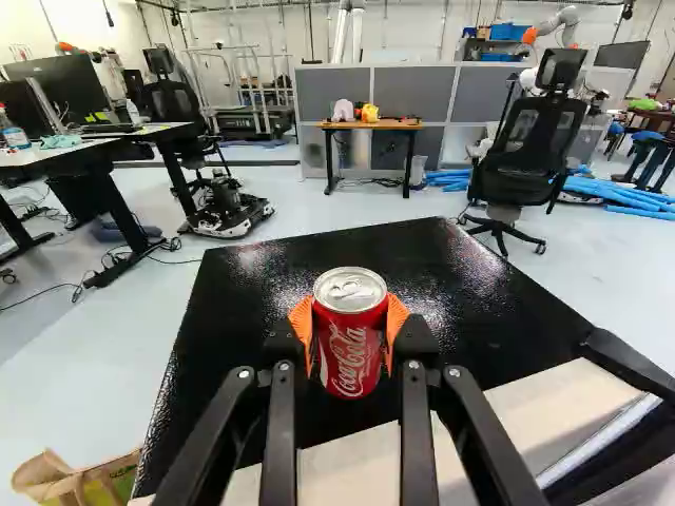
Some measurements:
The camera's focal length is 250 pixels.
Q1. The point at (242, 436) vs the red can near (351, 349): is the first one farther from the camera?
A1. no

Q2. Distance, the red can near (351, 349) to the point at (242, 436)? Reply in plain English.
A2. ~9 cm

Q3. In this picture, how far from the camera is the point at (237, 113)? Reply in plain English.
A3. Somewhere near 484 cm.

Q4. Say how much deeper the point at (353, 41) sits than the point at (270, 222). Reply in plain English.
A4. Approximately 68 cm.

Q5. What depth does the camera see the point at (287, 292) at? Reply in plain English.
A5. 34 cm from the camera.

Q6. From this vantage point, how far off is the point at (162, 99)? Reply in plain English.
A6. Estimated at 190 cm.

